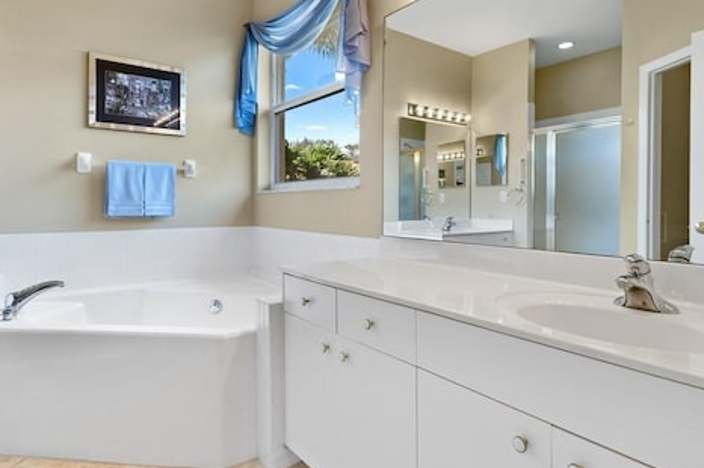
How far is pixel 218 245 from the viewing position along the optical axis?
3030 millimetres

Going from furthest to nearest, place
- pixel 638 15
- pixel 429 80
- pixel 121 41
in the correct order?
pixel 121 41
pixel 429 80
pixel 638 15

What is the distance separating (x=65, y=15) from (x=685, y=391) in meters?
3.16

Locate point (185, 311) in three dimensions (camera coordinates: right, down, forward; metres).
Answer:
(-0.98, 0.45, 2.62)

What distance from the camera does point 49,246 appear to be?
2486mm

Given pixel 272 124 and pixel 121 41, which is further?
pixel 272 124

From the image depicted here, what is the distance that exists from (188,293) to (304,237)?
76cm

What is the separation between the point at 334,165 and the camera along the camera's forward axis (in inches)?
101

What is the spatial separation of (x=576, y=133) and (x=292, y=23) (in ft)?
6.04

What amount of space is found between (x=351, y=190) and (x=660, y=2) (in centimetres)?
148

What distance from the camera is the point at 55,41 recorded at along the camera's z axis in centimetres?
242

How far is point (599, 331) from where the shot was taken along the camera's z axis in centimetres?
105

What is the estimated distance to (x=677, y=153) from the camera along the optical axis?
106 cm

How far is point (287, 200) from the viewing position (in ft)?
9.20

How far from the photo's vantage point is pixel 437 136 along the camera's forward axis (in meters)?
1.77

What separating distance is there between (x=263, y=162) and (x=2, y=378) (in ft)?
6.05

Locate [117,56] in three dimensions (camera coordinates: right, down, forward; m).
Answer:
(-1.41, -1.08, 2.58)

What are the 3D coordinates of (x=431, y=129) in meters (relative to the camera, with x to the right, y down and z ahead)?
(0.34, -0.46, 1.79)

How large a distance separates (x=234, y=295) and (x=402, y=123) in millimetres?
1444

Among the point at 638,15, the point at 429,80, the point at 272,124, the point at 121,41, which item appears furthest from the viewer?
the point at 272,124

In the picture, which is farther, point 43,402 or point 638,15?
point 43,402

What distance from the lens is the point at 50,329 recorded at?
6.08 ft
